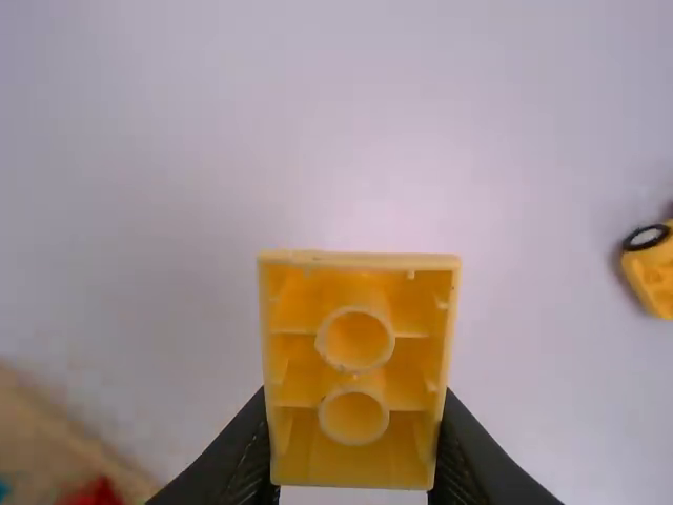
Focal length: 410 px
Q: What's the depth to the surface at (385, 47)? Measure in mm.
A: 254mm.
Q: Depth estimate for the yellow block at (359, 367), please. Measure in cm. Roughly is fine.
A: 7cm.
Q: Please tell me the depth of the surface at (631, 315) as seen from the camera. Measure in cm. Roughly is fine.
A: 29cm.
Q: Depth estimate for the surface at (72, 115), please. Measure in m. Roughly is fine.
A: 0.23m.
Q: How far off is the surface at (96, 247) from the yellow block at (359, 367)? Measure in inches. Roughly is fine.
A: 9in.
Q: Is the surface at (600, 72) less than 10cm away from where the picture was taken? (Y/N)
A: N.
